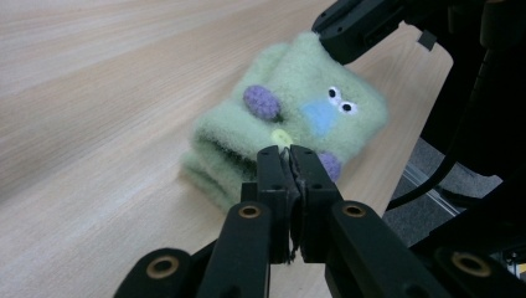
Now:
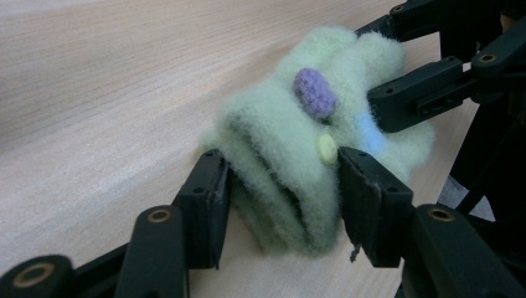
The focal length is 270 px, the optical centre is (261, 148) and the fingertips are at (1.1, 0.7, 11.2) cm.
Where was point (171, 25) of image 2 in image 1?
[151, 71]
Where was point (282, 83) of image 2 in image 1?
[235, 101]
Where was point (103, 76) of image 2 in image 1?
[103, 117]
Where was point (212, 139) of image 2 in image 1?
[189, 155]
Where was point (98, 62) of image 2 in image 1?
[99, 108]
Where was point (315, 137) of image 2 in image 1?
[269, 132]
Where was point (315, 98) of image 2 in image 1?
[258, 106]
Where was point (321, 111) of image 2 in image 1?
[268, 113]
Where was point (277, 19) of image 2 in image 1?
[239, 50]
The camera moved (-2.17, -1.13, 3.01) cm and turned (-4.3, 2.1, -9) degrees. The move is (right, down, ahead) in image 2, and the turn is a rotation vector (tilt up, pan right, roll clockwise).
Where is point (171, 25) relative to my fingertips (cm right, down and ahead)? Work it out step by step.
In image 1: (151, 71)
Lens distortion: small
Without the rotation = (151, 71) rotated by (4.3, -2.1, 9) degrees = (152, 29)
Shift in x = 152 - 171 = -19 px
Pixels from centre = 152 - 261 = -109 px
Depth = (focal length * move right - pixels from centre * move ahead) / shift = (270 * (-2.17) - (-109) * 3.01) / (-19) = (-585.9 - (-328.09)) / (-19) = -257.81 / (-19) = 13.6 cm
Right of the camera = (x - centre x) * depth / focal length = (171 - 261) * 13.6 / 270 = -4.5 cm
Down from the camera = (y - centre y) * depth / focal length = (25 - 148) * 13.6 / 270 = -6.2 cm
Offset = (right, down, depth) - fingertips = (-4.5, -6.2, 13.6) - (1.1, 0.7, 11.2) = (-5.6, -6.9, 2.4) cm
Between the fingers? no
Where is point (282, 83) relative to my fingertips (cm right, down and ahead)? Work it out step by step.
In image 1: (235, 101)
Lens distortion: small
Without the rotation = (235, 101) rotated by (4.3, -2.1, 9) degrees = (234, 75)
Shift in x = 234 - 282 = -48 px
Pixels from centre = 234 - 261 = -27 px
Depth = (focal length * move right - pixels from centre * move ahead) / shift = (270 * (-2.17) - (-27) * 3.01) / (-48) = (-585.9 - (-81.27)) / (-48) = -504.63 / (-48) = 10.5 cm
Right of the camera = (x - centre x) * depth / focal length = (282 - 261) * 10.5 / 270 = 0.8 cm
Down from the camera = (y - centre y) * depth / focal length = (83 - 148) * 10.5 / 270 = -2.5 cm
Offset = (right, down, depth) - fingertips = (0.8, -2.5, 10.5) - (1.1, 0.7, 11.2) = (-0.3, -3.2, -0.7) cm
Between the fingers? no
